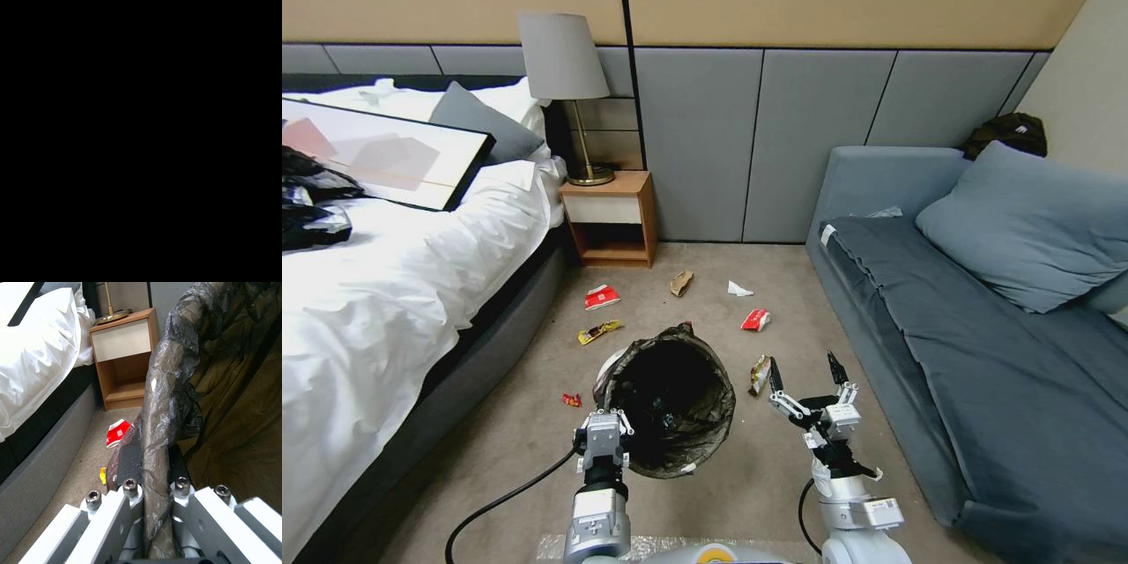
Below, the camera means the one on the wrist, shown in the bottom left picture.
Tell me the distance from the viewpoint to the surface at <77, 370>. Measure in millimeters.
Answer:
1141 mm.
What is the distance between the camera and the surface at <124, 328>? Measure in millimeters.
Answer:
About 1134 mm.
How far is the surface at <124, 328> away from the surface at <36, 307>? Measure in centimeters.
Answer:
Approximately 48 cm.
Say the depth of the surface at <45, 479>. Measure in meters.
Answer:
0.85 m.
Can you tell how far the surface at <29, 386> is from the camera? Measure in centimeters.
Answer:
The surface at <29, 386> sits about 69 cm away.
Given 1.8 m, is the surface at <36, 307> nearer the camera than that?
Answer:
yes
